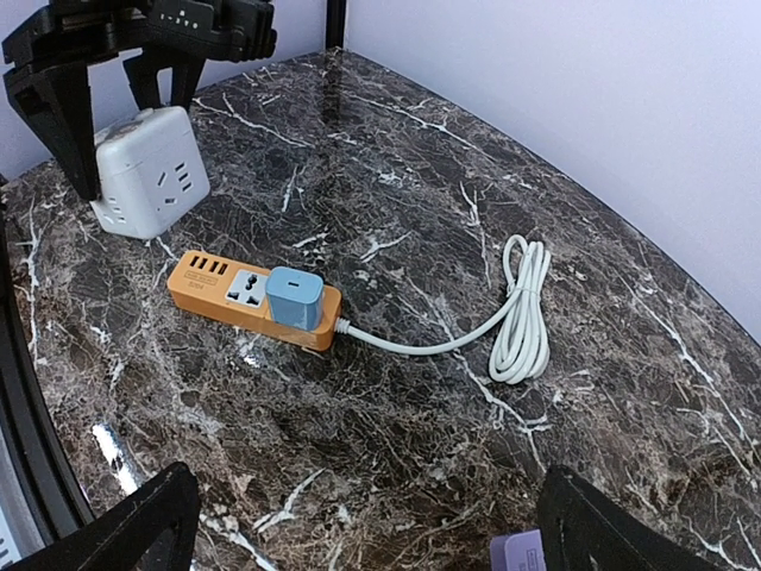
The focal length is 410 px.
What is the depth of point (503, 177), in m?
0.528
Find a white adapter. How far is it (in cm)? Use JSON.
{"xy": [155, 179], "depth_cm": 18.5}
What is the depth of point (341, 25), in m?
0.757
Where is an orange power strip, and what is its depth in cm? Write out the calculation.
Pixel: (218, 288)
Edge pixels: (245, 329), (261, 269)
Span in pixels = sqrt((261 - 245)**2 + (329 - 269)**2) = 62 px
Physical span ~ 5.5 cm
Depth = focal length * physical span / span in pixels = 410 * 5.5 / 62 = 36.4 cm
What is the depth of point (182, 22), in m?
0.123
